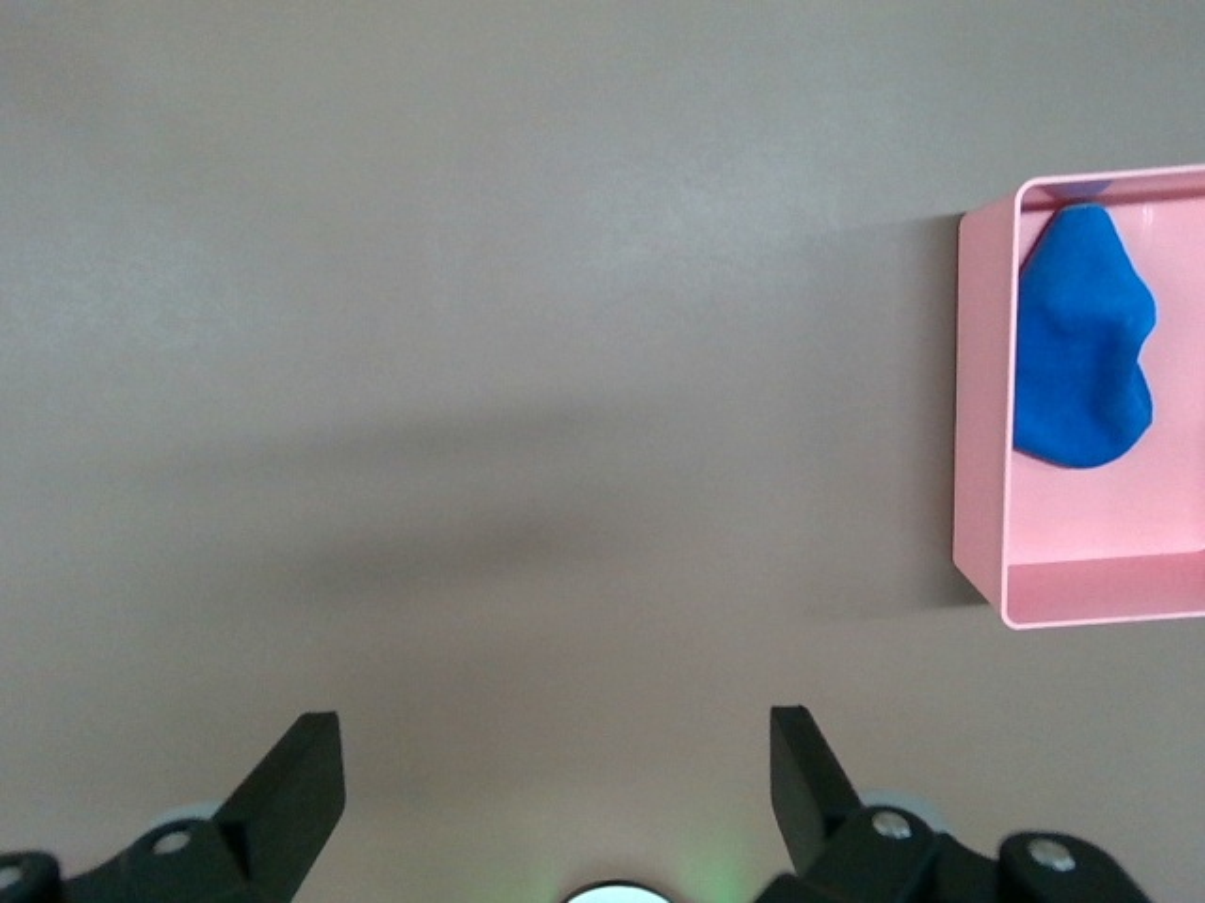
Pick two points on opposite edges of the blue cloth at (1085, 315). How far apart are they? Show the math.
Actual span: about 20.4 cm
Edges: (1080, 467), (1090, 206)
Span in the image = sqrt((1090 - 1080)^2 + (467 - 206)^2) = 261 px
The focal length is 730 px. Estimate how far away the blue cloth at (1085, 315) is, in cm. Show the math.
Depth = focal length * actual span / span in the image = 730 * 20.4 / 261 = 57.1 cm
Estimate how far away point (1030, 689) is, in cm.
65.9
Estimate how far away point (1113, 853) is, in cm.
69.2
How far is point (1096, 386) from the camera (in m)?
0.555
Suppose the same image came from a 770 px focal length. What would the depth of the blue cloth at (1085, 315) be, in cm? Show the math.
Depth = focal length * actual span / span in the image = 770 * 20.4 / 261 = 60.2 cm
